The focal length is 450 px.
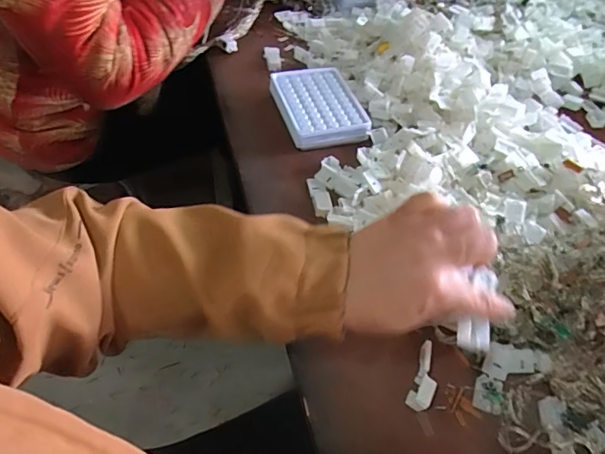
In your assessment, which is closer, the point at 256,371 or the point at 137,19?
the point at 137,19

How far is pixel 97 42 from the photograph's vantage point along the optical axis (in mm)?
505

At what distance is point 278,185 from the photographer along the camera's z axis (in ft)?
1.74

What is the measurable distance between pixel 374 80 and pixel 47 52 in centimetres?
40.5

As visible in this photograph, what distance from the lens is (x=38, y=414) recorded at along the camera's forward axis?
0.581 ft

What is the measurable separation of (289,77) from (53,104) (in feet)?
1.21

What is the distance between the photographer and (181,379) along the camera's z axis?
3.615ft

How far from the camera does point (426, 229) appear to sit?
294 millimetres

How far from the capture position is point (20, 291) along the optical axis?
24.2cm

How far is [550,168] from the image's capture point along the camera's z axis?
511mm

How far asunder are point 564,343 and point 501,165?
0.24 meters

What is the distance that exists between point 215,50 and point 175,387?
803 millimetres

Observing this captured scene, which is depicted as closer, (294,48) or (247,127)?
(247,127)

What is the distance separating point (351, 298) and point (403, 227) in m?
0.06

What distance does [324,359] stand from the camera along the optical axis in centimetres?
38.8

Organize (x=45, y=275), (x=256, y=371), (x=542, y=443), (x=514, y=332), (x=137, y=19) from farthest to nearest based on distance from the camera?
(x=256, y=371) → (x=137, y=19) → (x=514, y=332) → (x=542, y=443) → (x=45, y=275)

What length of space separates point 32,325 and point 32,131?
22.52 inches

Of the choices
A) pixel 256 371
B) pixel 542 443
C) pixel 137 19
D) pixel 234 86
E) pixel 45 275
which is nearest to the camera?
pixel 45 275

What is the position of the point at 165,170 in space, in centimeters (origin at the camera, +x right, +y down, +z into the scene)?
(-25.4, -10.5, 83.4)

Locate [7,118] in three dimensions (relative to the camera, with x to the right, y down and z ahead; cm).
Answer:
(-44.7, -16.4, 68.2)

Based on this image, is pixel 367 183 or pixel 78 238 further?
pixel 367 183

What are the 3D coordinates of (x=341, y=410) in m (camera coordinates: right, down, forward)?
(0.032, 0.150, 0.367)

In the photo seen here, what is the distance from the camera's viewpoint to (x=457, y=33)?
26.37 inches
